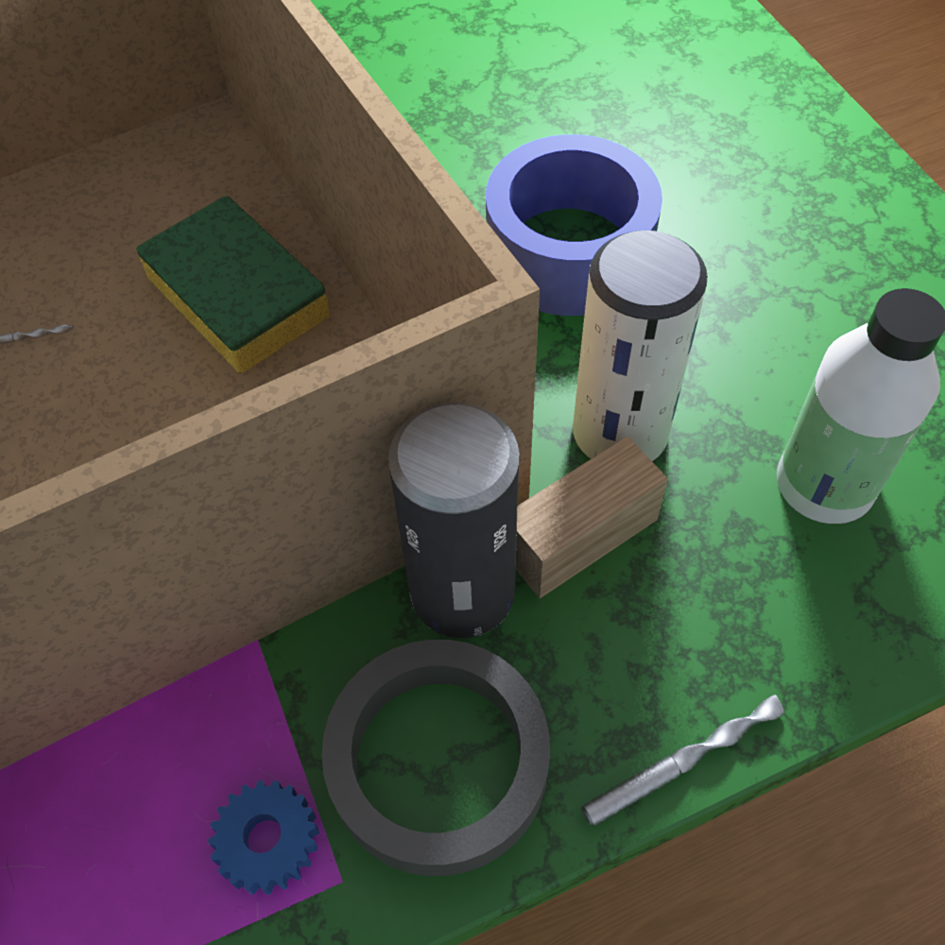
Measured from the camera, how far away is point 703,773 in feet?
1.601

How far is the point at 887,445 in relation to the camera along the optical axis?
1.614 feet

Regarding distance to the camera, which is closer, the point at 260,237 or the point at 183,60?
the point at 260,237

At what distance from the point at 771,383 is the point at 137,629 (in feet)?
1.208

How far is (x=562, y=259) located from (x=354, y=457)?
0.211 meters

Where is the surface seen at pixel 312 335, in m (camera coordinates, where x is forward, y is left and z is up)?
(0.626, 0.095, 0.081)

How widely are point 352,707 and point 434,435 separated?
0.140m

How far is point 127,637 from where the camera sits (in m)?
0.463

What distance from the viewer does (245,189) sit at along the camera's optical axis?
0.691 metres

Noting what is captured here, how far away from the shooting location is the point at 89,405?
60.2cm

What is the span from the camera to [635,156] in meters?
0.635

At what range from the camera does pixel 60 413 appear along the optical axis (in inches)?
23.59

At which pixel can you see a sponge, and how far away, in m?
(234,283), 0.612 m

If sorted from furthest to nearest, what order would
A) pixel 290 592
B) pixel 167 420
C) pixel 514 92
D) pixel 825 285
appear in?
1. pixel 514 92
2. pixel 825 285
3. pixel 167 420
4. pixel 290 592

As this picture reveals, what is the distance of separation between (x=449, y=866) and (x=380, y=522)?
156mm

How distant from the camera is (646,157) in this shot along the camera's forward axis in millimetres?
704

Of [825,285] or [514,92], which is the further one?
[514,92]

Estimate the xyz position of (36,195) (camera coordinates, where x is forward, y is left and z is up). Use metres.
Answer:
(0.692, 0.286, 0.182)
